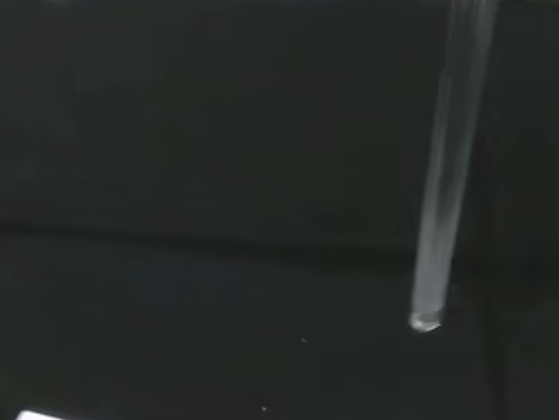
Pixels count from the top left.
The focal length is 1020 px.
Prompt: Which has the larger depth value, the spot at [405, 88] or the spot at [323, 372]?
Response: spot at [405, 88]

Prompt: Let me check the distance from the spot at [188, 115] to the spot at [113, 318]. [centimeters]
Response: 19.9

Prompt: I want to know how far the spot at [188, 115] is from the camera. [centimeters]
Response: 72.2

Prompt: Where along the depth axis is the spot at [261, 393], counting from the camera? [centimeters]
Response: 53.3

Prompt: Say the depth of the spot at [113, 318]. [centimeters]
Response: 57.2

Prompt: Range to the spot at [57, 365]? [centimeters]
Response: 54.6

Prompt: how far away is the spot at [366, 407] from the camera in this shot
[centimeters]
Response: 52.8

